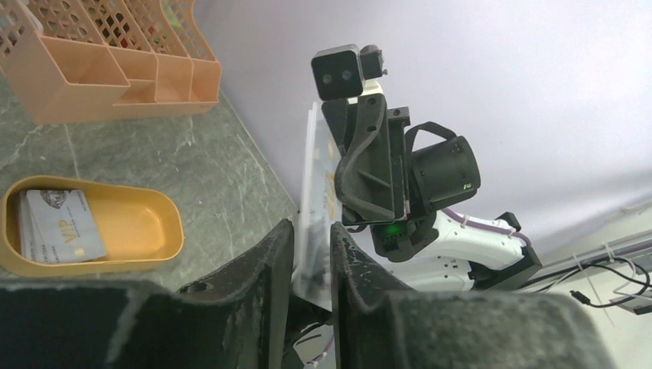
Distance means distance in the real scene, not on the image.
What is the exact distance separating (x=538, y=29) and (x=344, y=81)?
21.82 inches

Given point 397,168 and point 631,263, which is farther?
point 631,263

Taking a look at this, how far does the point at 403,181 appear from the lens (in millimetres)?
256

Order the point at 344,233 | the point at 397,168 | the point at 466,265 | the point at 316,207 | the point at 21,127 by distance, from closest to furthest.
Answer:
the point at 344,233, the point at 316,207, the point at 397,168, the point at 21,127, the point at 466,265

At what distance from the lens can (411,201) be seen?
34.7 centimetres

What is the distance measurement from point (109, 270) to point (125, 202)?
0.319 feet

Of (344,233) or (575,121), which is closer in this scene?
(344,233)

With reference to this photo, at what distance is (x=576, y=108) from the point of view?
667mm

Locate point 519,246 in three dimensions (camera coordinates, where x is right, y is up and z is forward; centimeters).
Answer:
(27.3, -8.4, 46.3)

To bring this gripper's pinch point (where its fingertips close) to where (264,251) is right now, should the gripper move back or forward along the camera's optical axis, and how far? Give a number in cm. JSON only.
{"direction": "back", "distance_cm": 4.8}

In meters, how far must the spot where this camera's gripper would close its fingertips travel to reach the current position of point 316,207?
0.01

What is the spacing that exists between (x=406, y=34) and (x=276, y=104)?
338 mm

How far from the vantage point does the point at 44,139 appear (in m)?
0.41

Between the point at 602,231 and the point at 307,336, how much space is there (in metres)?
0.70

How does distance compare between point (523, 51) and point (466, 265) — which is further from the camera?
point (523, 51)

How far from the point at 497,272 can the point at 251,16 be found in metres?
0.73

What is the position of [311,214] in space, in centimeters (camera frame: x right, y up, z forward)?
(-0.6, -1.3, 15.3)

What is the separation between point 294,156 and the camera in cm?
84.8

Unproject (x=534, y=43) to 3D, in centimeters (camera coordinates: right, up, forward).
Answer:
(40.7, 27.8, 63.8)

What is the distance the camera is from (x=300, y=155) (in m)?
0.84

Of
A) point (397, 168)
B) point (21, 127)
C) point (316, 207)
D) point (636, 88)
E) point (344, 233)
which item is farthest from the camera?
point (636, 88)

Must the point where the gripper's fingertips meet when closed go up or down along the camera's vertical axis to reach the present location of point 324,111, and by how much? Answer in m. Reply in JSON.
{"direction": "up", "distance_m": 0.079}

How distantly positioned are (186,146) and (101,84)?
8.04 inches

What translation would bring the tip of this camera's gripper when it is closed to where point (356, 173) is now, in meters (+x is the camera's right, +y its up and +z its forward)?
(0.026, 0.026, 0.061)

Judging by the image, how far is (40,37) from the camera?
0.37 metres

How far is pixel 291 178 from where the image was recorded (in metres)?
0.87

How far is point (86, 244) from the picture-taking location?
1.204 feet
